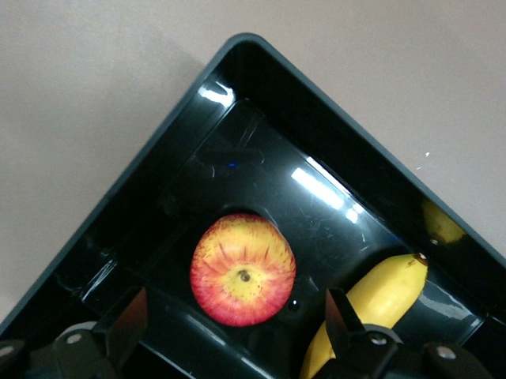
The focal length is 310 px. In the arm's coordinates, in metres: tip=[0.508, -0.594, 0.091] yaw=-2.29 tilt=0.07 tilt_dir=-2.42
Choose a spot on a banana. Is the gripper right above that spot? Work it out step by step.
Banana: at (383, 295)
Spot straight below the gripper: (236, 286)
Gap right in the image ≈ 0.112 m
Gap up in the image ≈ -0.025 m
Image right, in the arm's axes = (cos(yaw), sin(yaw)) = (cos(-2.29), sin(-2.29)) = (-0.659, -0.752)
Image up, in the arm's axes = (-sin(yaw), cos(yaw)) = (0.752, -0.659)
Move = gap right × image right + gap up × image up = 0.112 × (-0.659, -0.752) + (-0.025) × (0.752, -0.659) = (-0.093, -0.068) m
Goal = tip + move = (0.508, -0.594) + (-0.093, -0.068) = (0.415, -0.662) m
Distance to move = √((-0.093)² + (-0.068)²) = 0.115 m
Lined up (within 0.02 m)? 0.115 ≥ 0.02, so no
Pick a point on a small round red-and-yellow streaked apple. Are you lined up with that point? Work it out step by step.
Small round red-and-yellow streaked apple: at (243, 262)
Spot straight below the gripper: (236, 286)
Gap right in the image ≈ 0.005 m
Gap up in the image ≈ 0.016 m
Image right, in the arm's axes = (cos(yaw), sin(yaw)) = (cos(-2.29), sin(-2.29)) = (-0.659, -0.752)
Image up, in the arm's axes = (-sin(yaw), cos(yaw)) = (0.752, -0.659)
Move = gap right × image right + gap up × image up = 0.005 × (-0.659, -0.752) + 0.016 × (0.752, -0.659) = (0.009, -0.014) m
Goal = tip + move = (0.508, -0.594) + (0.009, -0.014) = (0.517, -0.608) m
Distance to move = √(0.009² + (-0.014)²) = 0.017 m
Lined up (within 0.02 m)? 0.017 < 0.02, so yes
